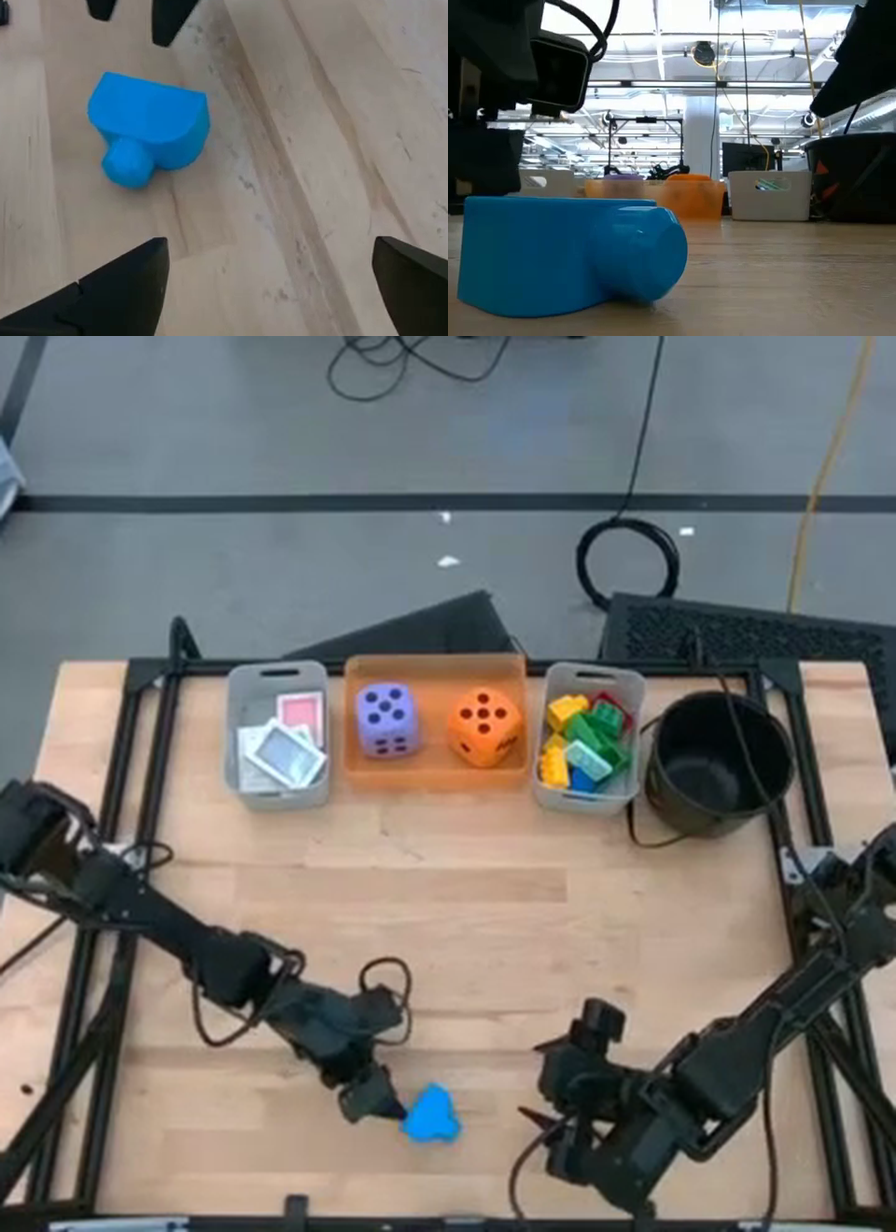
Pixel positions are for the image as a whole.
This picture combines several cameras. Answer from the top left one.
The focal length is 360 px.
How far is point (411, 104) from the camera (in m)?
0.234
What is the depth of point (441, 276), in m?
0.076
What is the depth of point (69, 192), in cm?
21.6
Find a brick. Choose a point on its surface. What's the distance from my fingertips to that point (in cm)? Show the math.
Where the fingertips would meet: at (270, 250), depth ≈ 10.9 cm
Brick: at (149, 120), depth ≈ 19.4 cm
Forward = object depth − fingertip depth = 19.4 − 10.9 = 8.5 cm
Right of the fingertips ≈ -5.7 cm
Down from the fingertips ≈ -5.6 cm
Total distance = √(forward² + right² + down²) = √(8.5² + (-5.7)² + (-5.6)²) = 11.7 cm
